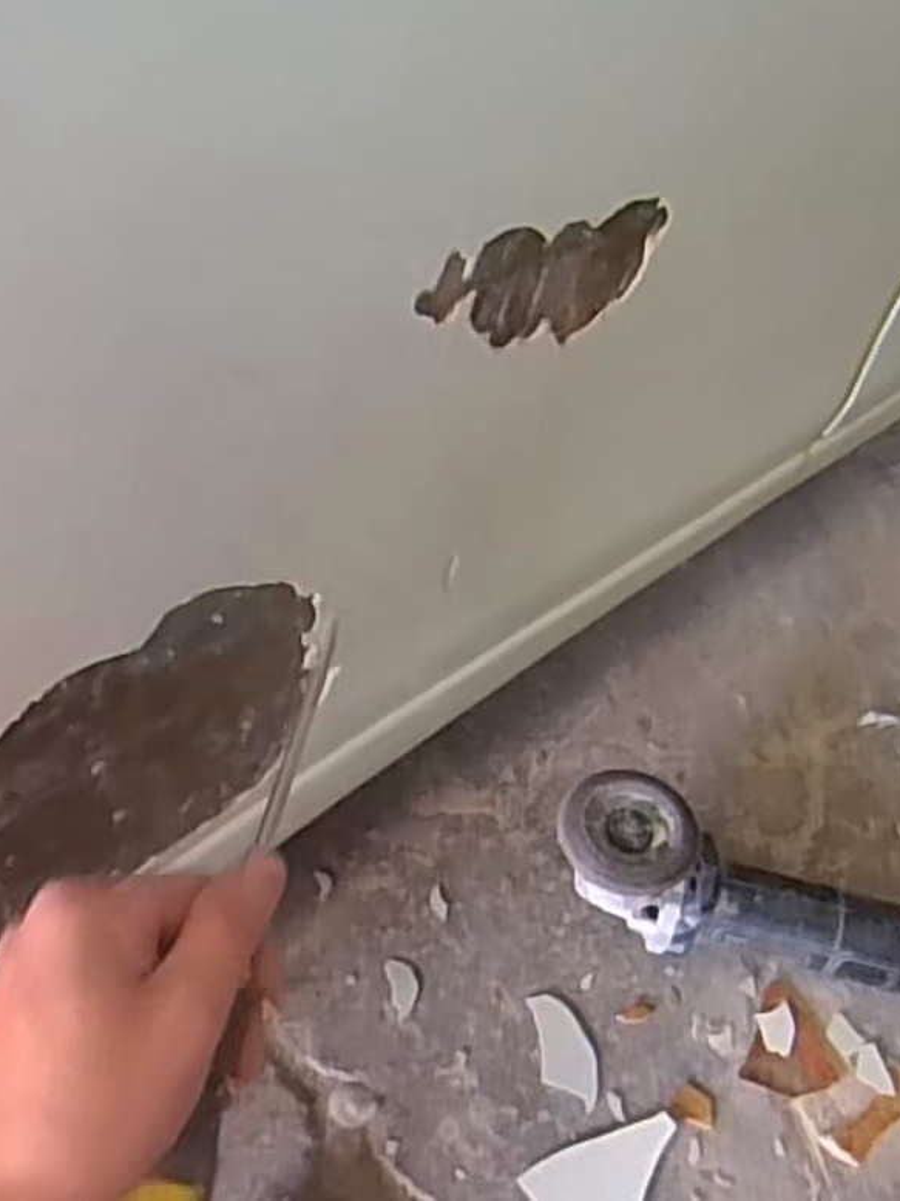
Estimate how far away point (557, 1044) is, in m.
0.705
